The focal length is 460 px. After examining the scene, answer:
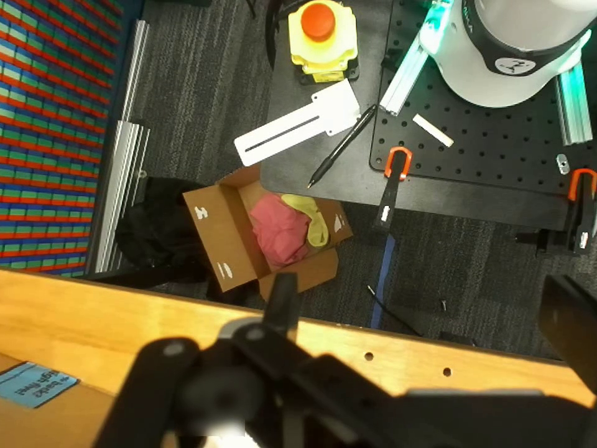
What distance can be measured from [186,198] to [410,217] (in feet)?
2.153

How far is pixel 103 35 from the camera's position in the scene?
137.2 cm

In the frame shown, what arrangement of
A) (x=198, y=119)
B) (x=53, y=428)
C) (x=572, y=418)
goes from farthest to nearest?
(x=198, y=119) > (x=53, y=428) > (x=572, y=418)

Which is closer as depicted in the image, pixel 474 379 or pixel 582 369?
pixel 582 369

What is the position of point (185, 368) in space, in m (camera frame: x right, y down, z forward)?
(-0.025, 0.032, 0.103)

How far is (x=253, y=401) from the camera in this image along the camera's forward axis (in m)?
0.116

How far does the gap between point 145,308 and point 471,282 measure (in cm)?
107.8

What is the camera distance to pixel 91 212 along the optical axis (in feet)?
4.700

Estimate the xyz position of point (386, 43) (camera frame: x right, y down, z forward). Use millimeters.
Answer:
(116, -236, 592)

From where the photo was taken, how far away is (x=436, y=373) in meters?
0.455

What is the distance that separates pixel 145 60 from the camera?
1572 mm

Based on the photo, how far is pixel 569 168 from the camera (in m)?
0.543

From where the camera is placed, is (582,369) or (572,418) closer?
(572,418)

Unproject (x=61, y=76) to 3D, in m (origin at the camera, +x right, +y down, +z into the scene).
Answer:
(-0.608, -0.382, 1.238)

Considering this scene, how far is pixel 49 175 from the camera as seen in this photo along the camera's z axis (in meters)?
1.247

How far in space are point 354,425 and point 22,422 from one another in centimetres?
45.6

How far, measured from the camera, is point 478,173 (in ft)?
1.872

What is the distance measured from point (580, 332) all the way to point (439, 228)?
1279mm

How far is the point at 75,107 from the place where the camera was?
1299 millimetres

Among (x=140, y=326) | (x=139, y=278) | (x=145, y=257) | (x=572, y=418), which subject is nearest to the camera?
(x=572, y=418)

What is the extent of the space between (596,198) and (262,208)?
3.289 ft

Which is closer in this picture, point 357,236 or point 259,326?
point 259,326

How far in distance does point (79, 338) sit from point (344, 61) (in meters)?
0.450
